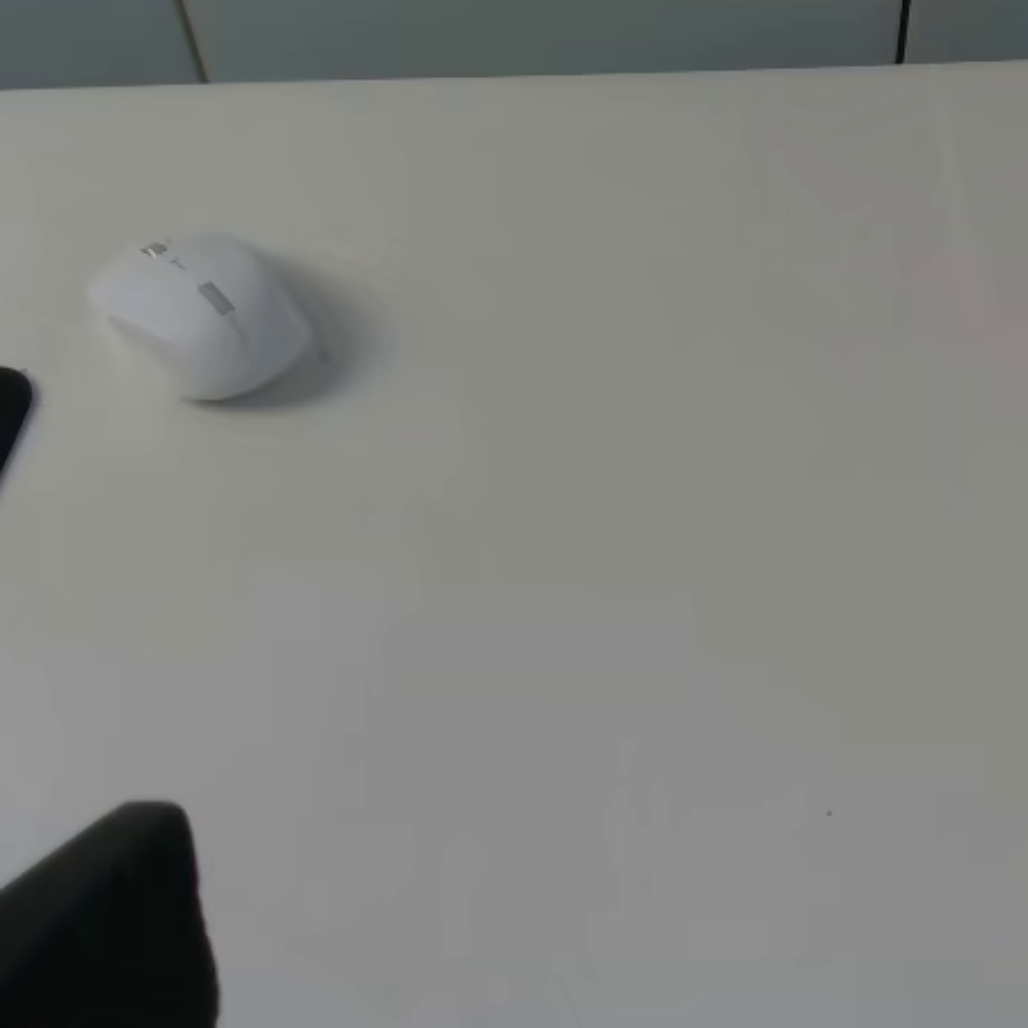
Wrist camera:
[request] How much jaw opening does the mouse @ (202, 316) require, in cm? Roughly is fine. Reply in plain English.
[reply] The physical width of the mouse @ (202, 316) comes out to 7 centimeters.
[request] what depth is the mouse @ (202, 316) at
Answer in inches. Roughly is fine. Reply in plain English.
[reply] The camera is separated from the mouse @ (202, 316) by 19 inches.
